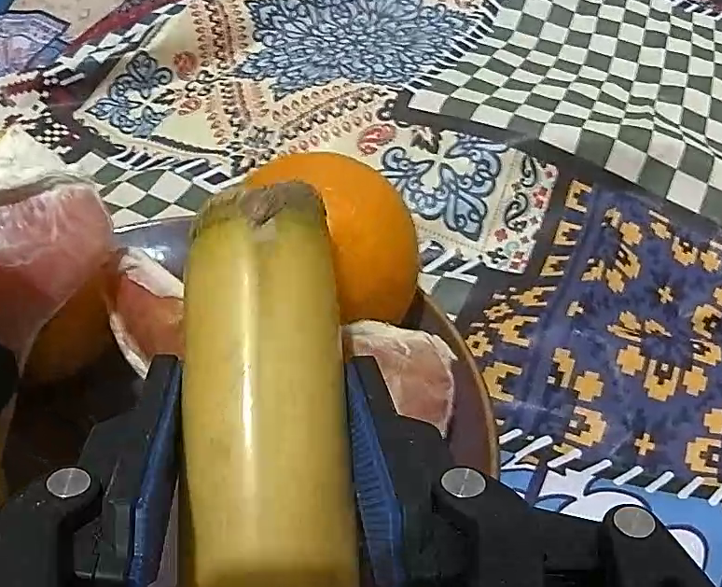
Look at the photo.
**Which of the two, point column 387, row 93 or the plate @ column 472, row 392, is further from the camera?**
It's point column 387, row 93.

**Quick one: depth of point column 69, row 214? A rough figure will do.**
That's 5 inches.

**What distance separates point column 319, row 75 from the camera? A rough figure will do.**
Around 11 inches.

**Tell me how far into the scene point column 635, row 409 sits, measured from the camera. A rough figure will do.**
Somewhere near 6 inches.

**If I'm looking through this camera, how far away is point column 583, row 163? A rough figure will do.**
9 inches from the camera.

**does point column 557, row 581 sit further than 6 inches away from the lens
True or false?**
False

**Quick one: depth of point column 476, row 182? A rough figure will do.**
Looks like 9 inches.

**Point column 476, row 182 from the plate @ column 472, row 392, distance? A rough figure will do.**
Roughly 4 inches in a straight line.

